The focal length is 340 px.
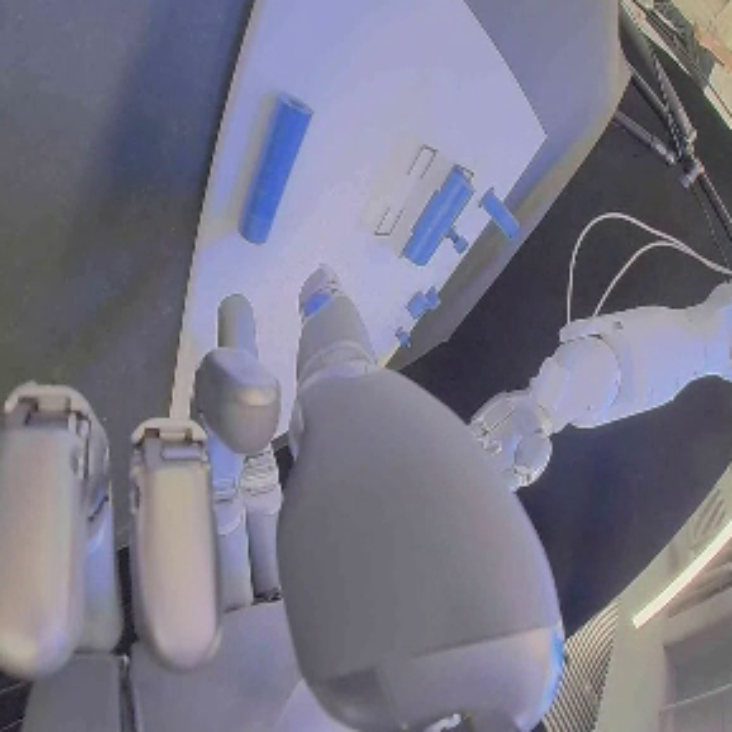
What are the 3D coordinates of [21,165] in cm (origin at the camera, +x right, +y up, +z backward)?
(-9.5, 4.9, -5.9)

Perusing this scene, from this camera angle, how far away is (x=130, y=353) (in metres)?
0.145

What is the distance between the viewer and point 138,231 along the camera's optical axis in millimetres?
109

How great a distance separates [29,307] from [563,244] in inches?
36.80

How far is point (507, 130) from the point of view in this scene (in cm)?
27.3

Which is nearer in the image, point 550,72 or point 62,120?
point 62,120

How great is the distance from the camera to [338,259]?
22.6 centimetres

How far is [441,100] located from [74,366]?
22.7cm

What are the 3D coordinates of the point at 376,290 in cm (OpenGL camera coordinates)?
(1.0, 5.4, -30.6)

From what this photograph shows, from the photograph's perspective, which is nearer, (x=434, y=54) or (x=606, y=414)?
(x=434, y=54)

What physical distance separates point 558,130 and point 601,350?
229 millimetres

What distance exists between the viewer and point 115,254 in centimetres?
10.7

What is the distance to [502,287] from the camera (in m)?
0.905

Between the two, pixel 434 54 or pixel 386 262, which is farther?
pixel 386 262

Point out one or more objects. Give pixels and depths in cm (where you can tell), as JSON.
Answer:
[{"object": "board", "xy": [378, 3]}, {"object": "block", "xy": [439, 211], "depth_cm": 22.6}, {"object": "bar", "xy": [277, 168], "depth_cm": 12.0}]

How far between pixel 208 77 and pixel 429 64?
4.58 inches

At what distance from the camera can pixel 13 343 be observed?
0.086 meters

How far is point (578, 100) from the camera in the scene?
0.359 metres
